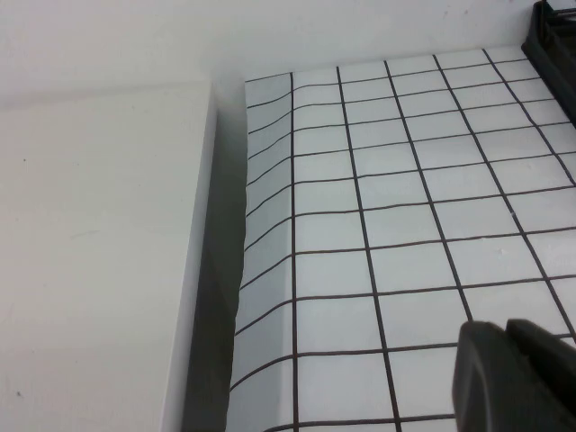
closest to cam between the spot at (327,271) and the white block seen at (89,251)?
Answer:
the spot at (327,271)
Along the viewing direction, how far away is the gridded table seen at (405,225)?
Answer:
14.1 in
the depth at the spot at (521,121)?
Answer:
17.2 in
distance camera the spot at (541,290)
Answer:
12.0 in
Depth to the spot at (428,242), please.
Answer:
13.6 in
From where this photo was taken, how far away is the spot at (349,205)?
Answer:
15.1 in
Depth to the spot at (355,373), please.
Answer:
11.1 in
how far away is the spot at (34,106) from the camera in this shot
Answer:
22.7 in
